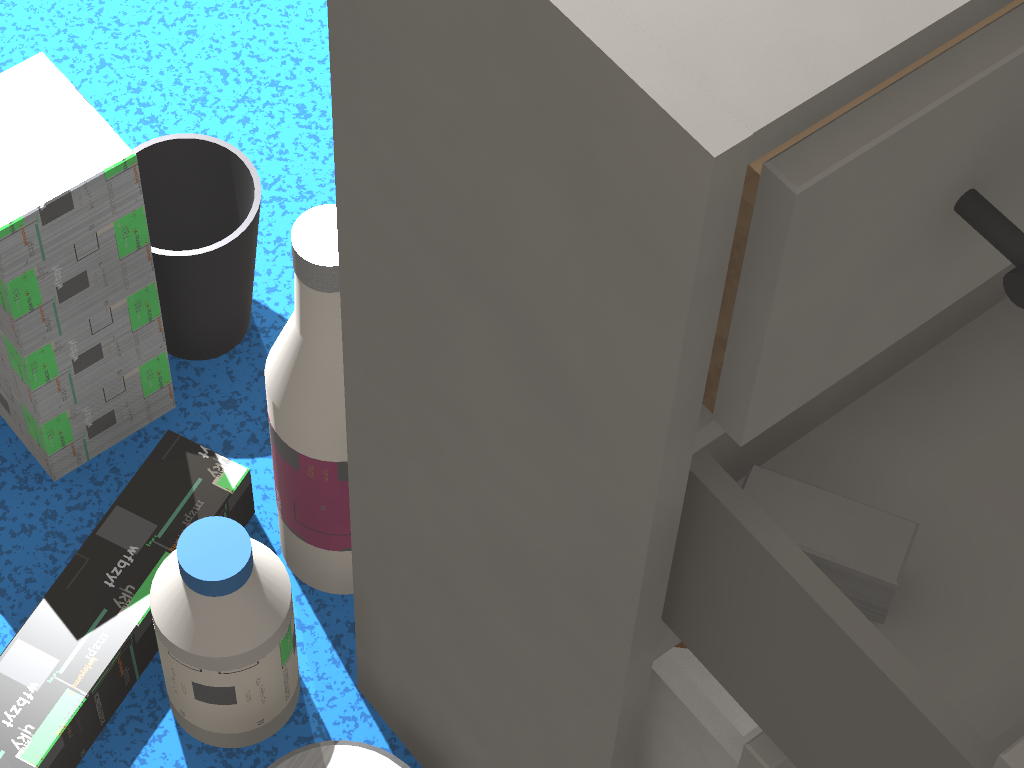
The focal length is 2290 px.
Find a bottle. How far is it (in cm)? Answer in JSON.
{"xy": [226, 635], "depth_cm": 93.2}
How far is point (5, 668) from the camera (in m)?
0.981
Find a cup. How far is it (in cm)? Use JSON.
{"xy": [198, 214], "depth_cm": 111.1}
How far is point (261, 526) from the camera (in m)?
1.071
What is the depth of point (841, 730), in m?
0.679
